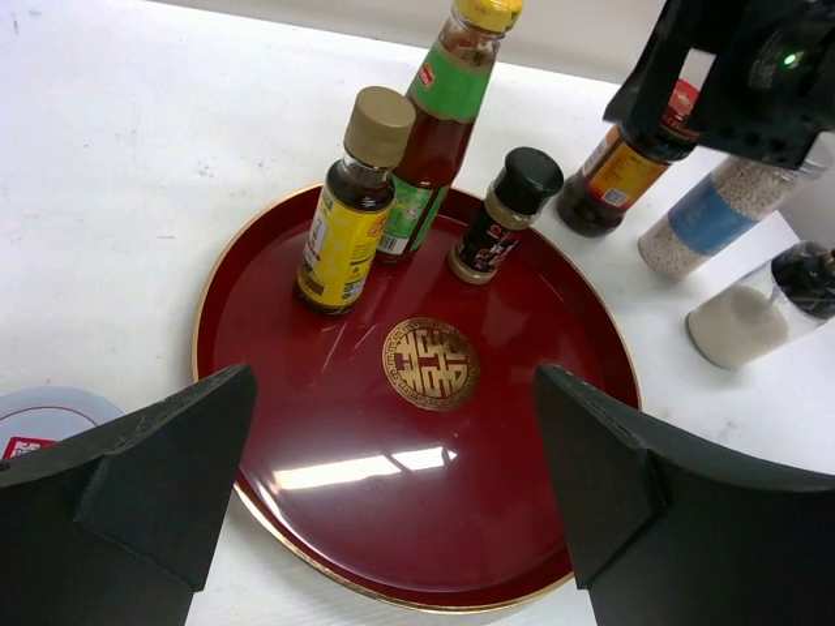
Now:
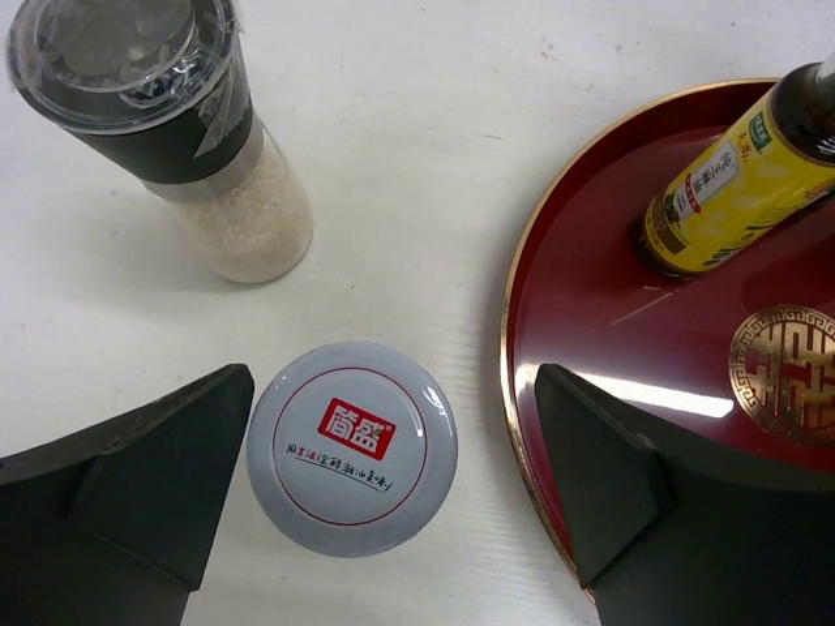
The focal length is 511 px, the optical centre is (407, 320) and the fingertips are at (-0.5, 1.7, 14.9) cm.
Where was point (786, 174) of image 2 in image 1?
[347, 222]
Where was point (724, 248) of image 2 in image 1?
[347, 282]
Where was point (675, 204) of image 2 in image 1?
[306, 259]
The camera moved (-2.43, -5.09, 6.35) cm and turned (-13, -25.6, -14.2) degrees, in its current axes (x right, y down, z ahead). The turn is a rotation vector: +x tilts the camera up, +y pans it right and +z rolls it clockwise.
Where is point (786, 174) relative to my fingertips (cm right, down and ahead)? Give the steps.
Same point in image 1: (347, 222)
Lens distortion: small
Corrected for the turn = (347, 222) rotated by (13, 25.6, 14.2) degrees = (632, 100)
Disparity in x = 632 − 786 = -154 px
Pixels from centre = 632 − 407 = 225 px
Depth = (focal length × move right − pixels from centre × move ahead) / disparity = (511 × (-2.43) − 225 × 6.35) / (-154) = (-1241.73 − 1428.75) / (-154) = -2670.48 / (-154) = 17.3 cm
Right of the camera ≈ 13.0 cm
Down from the camera ≈ -5.0 cm
From the fingertips = (right, down, depth) − fingertips = (13.0, -5.0, 17.3) − (-0.5, 1.7, 14.9) = (13.5, -6.7, 2.4) cm
Between the fingers? no
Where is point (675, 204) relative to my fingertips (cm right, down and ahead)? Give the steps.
Same point in image 1: (306, 259)
Lens distortion: small
Corrected for the turn = (306, 259) rotated by (13, 25.6, 14.2) degrees = (573, 137)
Disparity in x = 573 − 675 = -102 px
Pixels from centre = 573 − 407 = 166 px
Depth = (focal length × move right − pixels from centre × move ahead) / disparity = (511 × (-2.43) − 166 × 6.35) / (-102) = (-1241.73 − 1054.1) / (-102) = -2295.83 / (-102) = 22.5 cm
Right of the camera = (x − centre x) × depth / focal length = (675 − 407) × 22.5 / 511 = 11.8 cm
Down from the camera = (y − centre y) × depth / focal length = (204 − 320) × 22.5 / 511 = -5.1 cm
From the fingertips = (right, down, depth) − fingertips = (11.8, -5.1, 22.5) − (-0.5, 1.7, 14.9) = (12.3, -6.8, 7.6) cm
Between the fingers? no
